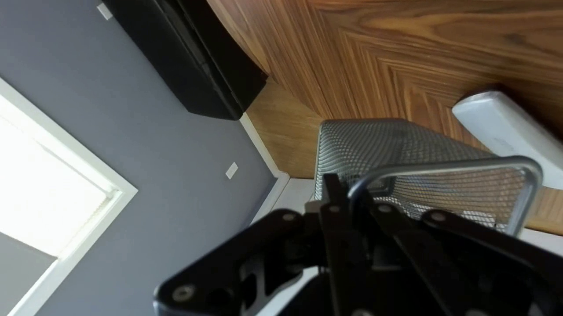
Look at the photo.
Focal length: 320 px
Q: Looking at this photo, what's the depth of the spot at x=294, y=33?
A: 42.4 centimeters.
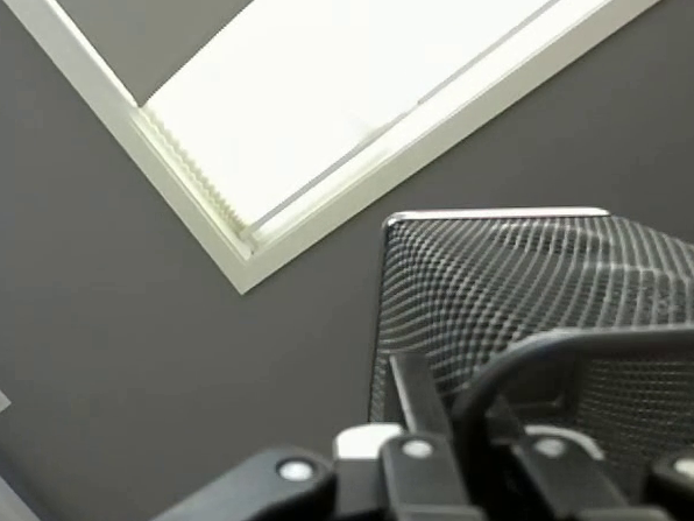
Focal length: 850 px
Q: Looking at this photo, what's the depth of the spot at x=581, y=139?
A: 195.1 centimeters.
